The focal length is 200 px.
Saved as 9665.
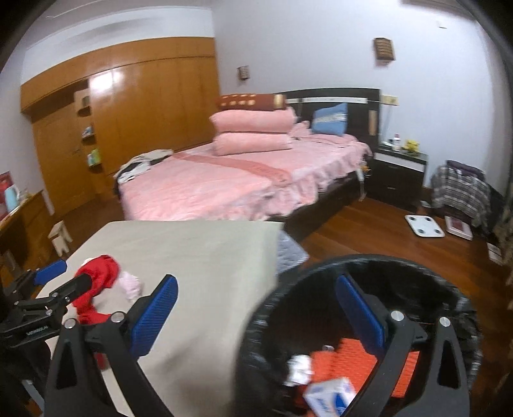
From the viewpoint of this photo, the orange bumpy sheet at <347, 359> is 0.23 m away.
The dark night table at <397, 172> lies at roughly 1.29 m from the camera.
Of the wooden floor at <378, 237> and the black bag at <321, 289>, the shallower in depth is the black bag.
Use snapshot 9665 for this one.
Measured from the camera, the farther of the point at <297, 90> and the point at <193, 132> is the point at <193, 132>.
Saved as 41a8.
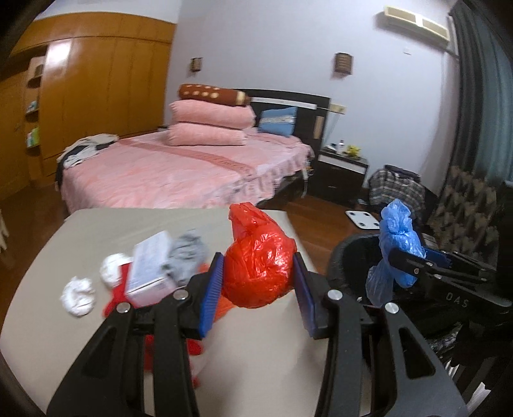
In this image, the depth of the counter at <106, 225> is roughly 0.35 m.
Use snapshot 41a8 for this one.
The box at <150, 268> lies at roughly 0.20 m from the camera.
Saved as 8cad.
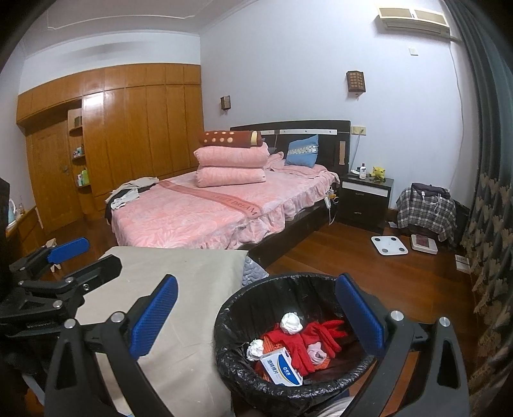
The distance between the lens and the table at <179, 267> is 0.58 m.
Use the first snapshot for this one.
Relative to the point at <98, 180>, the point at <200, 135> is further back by 0.81 m.
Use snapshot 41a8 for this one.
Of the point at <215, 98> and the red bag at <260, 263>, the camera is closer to the red bag at <260, 263>.
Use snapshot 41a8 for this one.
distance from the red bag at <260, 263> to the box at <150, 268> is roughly 0.16 m
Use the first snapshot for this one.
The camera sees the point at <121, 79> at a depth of 1.92 m.
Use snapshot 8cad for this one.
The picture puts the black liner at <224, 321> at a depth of 0.36 m.
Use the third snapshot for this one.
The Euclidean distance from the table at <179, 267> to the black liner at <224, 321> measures 0.28 m.
